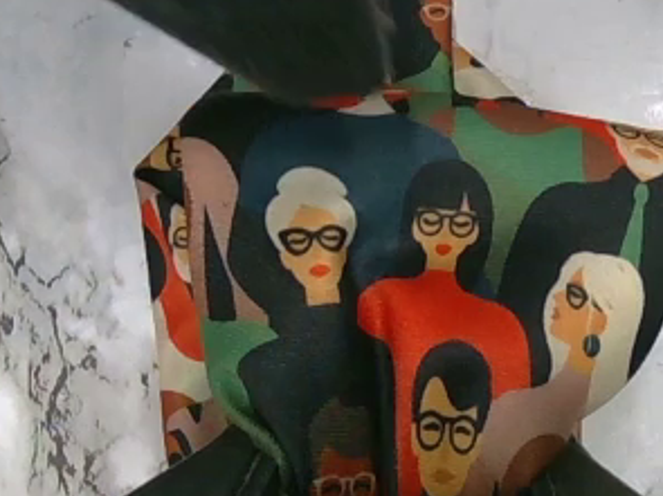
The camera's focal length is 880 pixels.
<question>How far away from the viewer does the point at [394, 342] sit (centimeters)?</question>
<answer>10.2 centimeters.</answer>
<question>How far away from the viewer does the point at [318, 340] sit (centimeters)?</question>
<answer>10.8 centimeters.</answer>
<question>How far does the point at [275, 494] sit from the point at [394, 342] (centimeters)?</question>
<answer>2.4 centimeters.</answer>
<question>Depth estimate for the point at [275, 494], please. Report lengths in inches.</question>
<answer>4.2 inches.</answer>
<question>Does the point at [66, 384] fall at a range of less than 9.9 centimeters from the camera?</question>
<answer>No.</answer>
